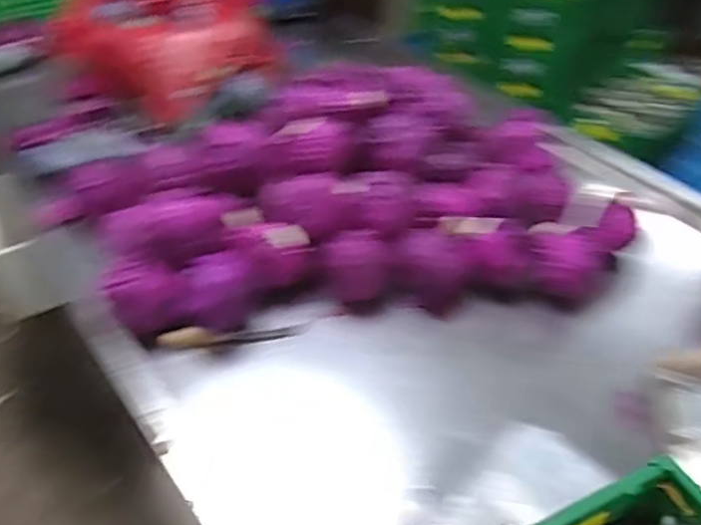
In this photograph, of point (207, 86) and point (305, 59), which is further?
point (305, 59)

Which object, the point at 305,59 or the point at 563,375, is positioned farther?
the point at 305,59

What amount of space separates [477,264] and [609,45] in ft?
6.191

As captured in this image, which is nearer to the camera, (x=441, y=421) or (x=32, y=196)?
(x=441, y=421)

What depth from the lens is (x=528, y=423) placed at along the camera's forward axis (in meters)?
0.849

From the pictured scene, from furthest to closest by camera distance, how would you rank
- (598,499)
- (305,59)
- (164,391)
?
(305,59), (164,391), (598,499)

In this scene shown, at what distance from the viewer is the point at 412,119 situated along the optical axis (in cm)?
105.3

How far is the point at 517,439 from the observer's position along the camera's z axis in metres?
0.832

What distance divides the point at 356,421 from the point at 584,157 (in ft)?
3.054

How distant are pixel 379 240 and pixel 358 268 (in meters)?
0.058

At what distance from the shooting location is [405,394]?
913mm

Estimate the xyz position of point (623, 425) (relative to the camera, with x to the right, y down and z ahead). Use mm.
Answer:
(389, 233, 833)

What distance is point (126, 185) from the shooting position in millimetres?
1105

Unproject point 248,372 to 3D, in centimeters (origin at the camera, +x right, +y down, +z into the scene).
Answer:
(-15.5, 16.8, 91.1)

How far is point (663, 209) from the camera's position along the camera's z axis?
134.2cm

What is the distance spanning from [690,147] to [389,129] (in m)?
1.724

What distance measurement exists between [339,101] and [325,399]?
1.827 feet

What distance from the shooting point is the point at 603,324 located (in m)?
1.038

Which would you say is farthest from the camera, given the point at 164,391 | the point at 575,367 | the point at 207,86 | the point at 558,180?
the point at 207,86

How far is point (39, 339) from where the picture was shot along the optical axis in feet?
5.492

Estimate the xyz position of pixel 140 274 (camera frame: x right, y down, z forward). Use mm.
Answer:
(-313, 18, 892)

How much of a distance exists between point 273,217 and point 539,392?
20.67 inches

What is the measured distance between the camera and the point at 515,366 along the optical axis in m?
0.945
